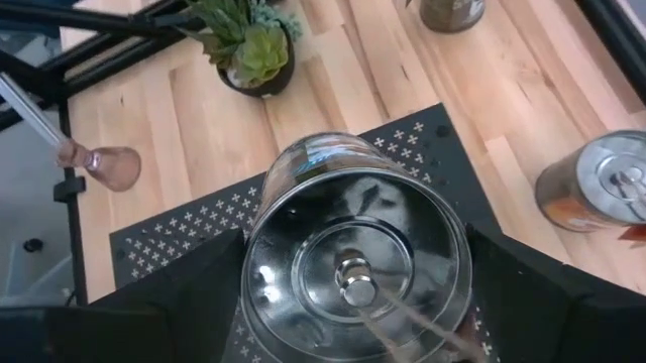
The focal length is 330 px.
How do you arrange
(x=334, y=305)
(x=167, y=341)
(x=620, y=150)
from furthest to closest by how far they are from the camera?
(x=620, y=150)
(x=334, y=305)
(x=167, y=341)

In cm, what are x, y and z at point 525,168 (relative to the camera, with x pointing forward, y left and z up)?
(35.2, -22.4, 1.6)

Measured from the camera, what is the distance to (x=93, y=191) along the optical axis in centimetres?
50.3

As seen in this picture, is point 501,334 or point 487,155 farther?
point 487,155

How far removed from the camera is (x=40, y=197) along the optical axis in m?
1.69

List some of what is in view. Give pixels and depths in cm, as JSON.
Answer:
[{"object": "shiny silver cup", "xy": [352, 251], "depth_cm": 10.3}]

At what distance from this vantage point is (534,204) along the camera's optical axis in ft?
1.13

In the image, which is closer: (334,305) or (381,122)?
(334,305)

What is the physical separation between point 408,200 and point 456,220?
0.052ft

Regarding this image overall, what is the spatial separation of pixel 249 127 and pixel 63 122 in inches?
13.93

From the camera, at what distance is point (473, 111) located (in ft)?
1.24

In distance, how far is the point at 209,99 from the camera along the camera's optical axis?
1.572ft

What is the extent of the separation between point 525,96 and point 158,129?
19.42 inches

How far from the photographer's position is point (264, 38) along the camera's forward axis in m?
0.38

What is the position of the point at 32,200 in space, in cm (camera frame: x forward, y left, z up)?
(169.7, 150.6, -8.9)

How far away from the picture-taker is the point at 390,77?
0.41 meters

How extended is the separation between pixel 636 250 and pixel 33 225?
2229 mm

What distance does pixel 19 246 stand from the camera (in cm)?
163.6
